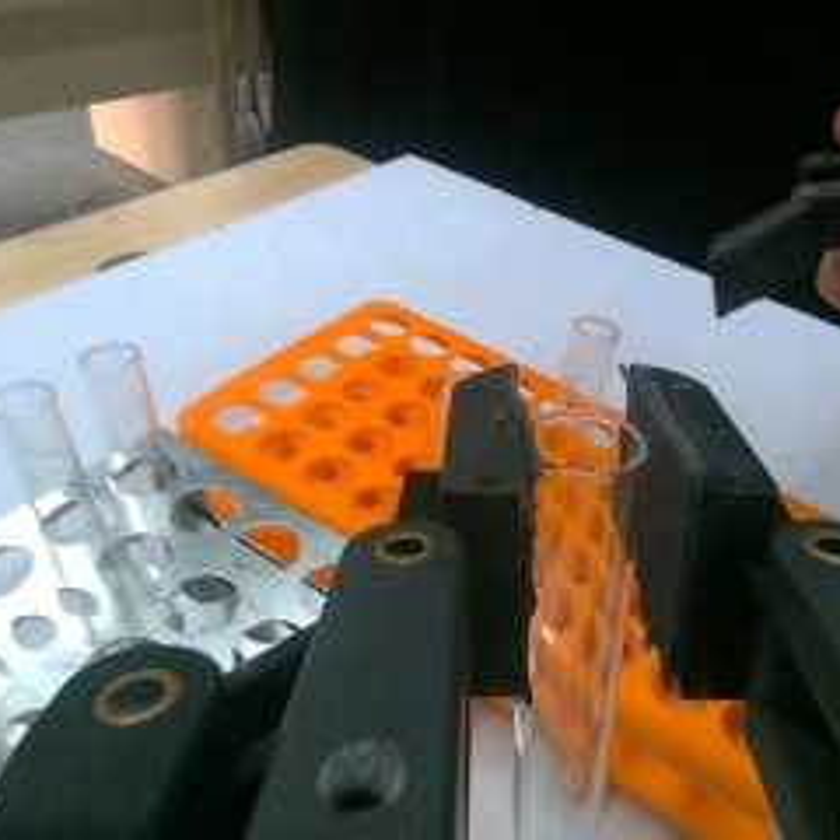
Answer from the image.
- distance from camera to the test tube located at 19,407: 7.1 inches
